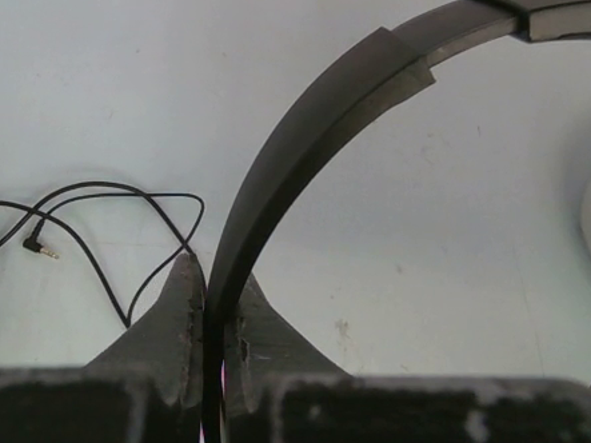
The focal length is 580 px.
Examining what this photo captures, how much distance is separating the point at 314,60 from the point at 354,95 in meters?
0.46

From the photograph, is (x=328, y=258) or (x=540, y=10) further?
(x=328, y=258)

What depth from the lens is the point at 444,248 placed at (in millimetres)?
500

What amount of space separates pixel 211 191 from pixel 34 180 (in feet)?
0.45

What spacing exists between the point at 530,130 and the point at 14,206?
46.6 cm

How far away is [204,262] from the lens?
0.43m

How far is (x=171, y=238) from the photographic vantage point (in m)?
0.43

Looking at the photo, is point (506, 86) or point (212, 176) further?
point (506, 86)

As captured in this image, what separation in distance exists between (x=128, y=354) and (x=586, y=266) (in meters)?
0.53

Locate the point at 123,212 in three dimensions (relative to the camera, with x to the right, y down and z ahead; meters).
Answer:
(-0.133, -0.007, 0.428)

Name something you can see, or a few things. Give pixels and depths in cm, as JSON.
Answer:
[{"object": "jack plug", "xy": [36, 244], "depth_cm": 39.6}]

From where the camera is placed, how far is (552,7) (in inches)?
3.52

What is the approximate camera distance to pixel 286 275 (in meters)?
0.45

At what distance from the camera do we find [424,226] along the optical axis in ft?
1.65

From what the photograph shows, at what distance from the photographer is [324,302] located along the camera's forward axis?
0.45 meters

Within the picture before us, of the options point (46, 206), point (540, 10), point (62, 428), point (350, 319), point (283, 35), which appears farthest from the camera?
point (283, 35)

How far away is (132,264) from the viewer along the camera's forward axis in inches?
16.41

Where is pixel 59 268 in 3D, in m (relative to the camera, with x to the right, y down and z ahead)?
(-0.171, 0.034, 0.399)
